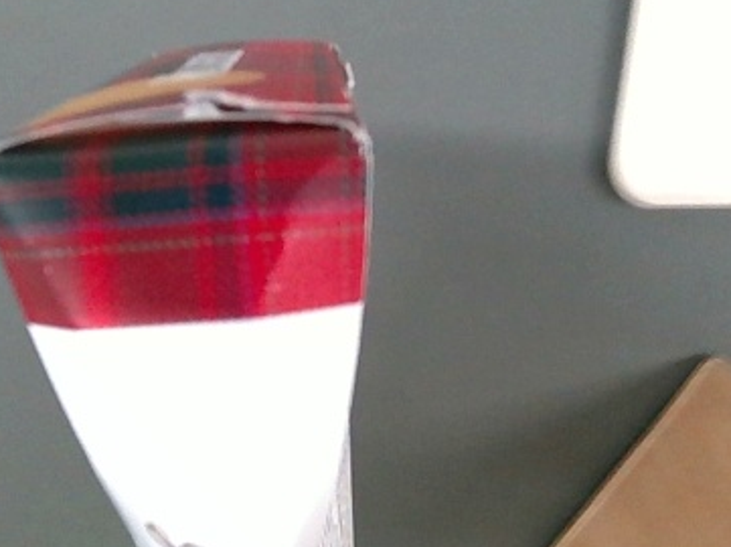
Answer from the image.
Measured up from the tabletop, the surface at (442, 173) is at 0.0 centimetres.
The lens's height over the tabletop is 50.6 centimetres.
